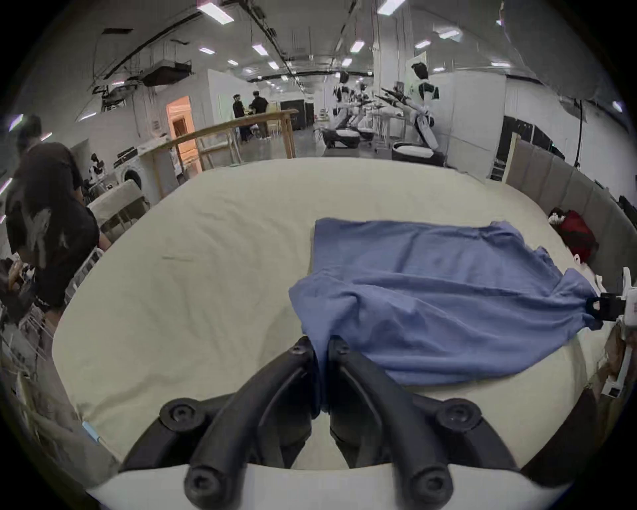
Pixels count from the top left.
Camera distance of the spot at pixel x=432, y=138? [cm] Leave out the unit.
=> 184.1
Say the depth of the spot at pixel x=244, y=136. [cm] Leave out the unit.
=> 484.0
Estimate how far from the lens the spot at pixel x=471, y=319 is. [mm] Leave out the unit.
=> 171
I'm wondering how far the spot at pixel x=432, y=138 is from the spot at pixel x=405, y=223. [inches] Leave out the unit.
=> 95.5
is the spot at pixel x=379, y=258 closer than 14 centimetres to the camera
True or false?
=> False.
